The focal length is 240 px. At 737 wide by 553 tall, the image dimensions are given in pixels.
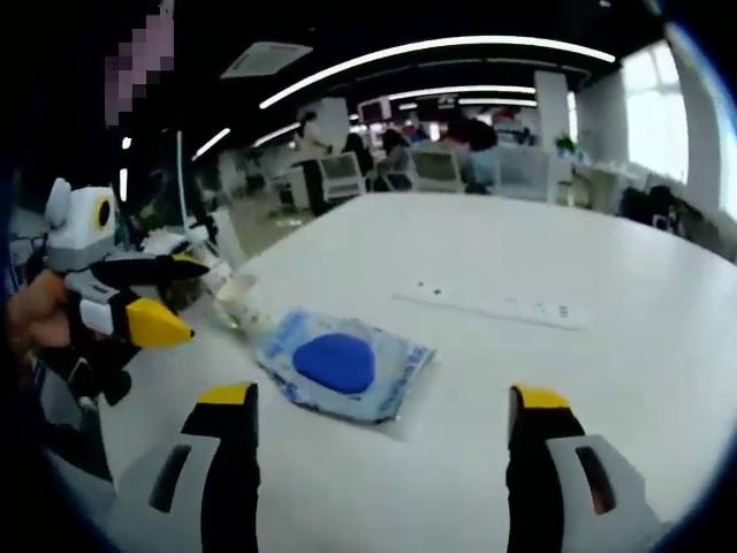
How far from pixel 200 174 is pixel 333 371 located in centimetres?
608.0

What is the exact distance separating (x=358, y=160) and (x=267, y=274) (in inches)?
93.16

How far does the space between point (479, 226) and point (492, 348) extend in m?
0.380

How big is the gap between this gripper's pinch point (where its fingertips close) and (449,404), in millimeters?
123

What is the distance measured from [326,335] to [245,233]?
406.1 centimetres

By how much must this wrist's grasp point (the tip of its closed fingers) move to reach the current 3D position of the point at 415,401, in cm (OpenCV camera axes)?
(2.4, 6.7, 9.7)

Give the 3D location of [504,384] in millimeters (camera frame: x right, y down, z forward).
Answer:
(132, 109, 217)

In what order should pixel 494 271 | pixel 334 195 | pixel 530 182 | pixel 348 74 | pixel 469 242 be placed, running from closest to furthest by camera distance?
pixel 494 271 < pixel 469 242 < pixel 530 182 < pixel 334 195 < pixel 348 74

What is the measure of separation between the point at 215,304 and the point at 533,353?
463 mm

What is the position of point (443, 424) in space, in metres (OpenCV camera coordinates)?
(0.060, 0.136, 0.197)

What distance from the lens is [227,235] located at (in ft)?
5.336

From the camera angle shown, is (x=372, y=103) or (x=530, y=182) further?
(x=372, y=103)

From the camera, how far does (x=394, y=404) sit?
0.642 ft

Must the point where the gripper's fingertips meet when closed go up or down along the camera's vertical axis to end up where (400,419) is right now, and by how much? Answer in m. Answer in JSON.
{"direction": "down", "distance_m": 0.079}

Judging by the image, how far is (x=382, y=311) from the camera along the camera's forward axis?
1.155ft

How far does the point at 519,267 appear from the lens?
385 mm

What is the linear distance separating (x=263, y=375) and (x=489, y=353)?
0.283 metres

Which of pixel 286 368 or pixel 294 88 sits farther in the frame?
pixel 294 88

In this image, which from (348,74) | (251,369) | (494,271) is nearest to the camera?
(251,369)

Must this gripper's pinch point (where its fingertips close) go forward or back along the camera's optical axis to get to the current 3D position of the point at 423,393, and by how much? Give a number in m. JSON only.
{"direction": "forward", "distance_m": 0.103}

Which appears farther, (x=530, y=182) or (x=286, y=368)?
(x=530, y=182)

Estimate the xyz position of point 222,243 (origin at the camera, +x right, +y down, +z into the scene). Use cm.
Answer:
(-118.5, -28.2, 155.6)

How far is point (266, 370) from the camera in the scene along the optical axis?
0.920 ft

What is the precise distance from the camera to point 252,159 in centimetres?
445.7

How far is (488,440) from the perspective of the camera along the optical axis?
17.1 cm

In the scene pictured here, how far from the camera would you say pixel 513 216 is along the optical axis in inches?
23.17

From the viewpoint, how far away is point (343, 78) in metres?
3.854
